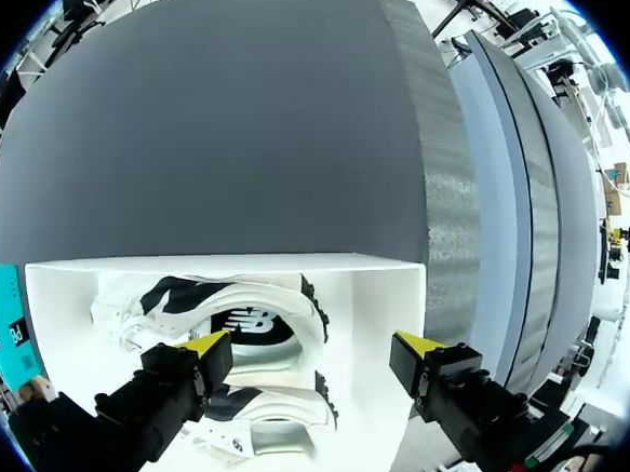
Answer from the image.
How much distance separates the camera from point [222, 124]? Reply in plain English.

Point [222, 124] appears at a camera distance of 10.0 in.

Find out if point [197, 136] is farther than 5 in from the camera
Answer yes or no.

yes

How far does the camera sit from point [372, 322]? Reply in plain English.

Point [372, 322] is at a depth of 8.4 in.

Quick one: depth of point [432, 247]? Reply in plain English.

The camera's distance to point [432, 247] comes out to 11.6 in.

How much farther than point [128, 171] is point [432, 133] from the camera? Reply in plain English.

Along the optical axis, point [432, 133] is offset behind point [128, 171] by 2.9 in.

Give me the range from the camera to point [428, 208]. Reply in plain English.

Point [428, 208] has a depth from the camera of 11.6 in.

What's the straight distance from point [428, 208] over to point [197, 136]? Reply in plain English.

The vector from point [428, 208] to point [197, 136] has a length of 12.9 in.

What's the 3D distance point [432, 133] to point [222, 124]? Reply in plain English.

The straight-line distance between point [432, 133] and point [222, 124] is 12.2 in.

